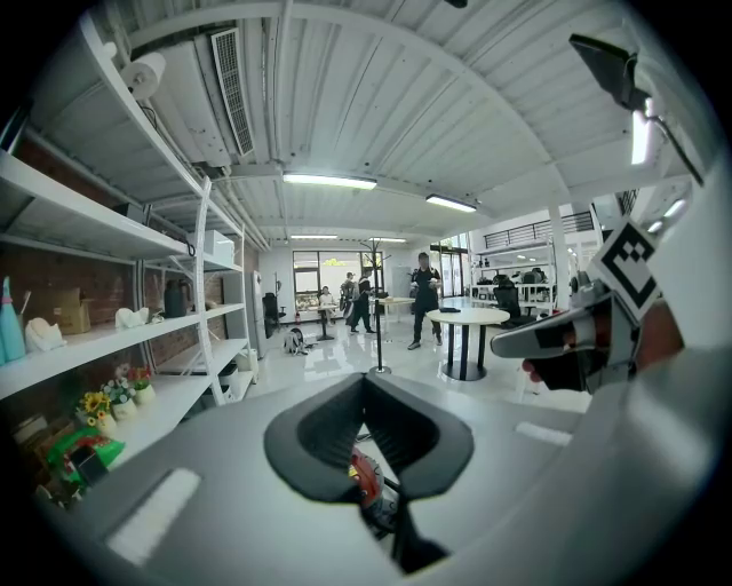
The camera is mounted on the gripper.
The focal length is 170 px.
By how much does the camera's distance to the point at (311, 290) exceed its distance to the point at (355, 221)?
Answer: Roughly 0.82 meters farther from the camera.
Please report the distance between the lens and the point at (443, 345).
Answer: Roughly 2.84 meters.
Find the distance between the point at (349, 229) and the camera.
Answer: The depth is 4.40 meters.
